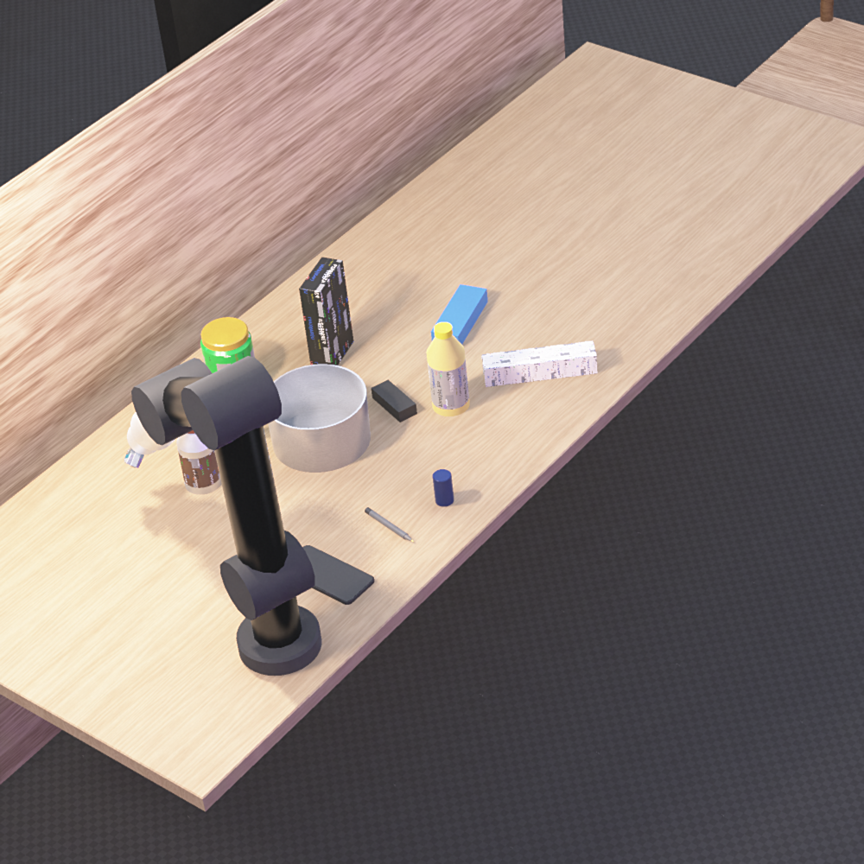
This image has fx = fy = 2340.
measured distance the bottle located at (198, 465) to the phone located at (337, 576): 0.32 m
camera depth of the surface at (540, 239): 4.30 m
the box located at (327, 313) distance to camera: 3.98 m
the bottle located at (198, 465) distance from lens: 3.79 m
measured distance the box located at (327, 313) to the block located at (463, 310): 0.27 m
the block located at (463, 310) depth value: 4.11 m
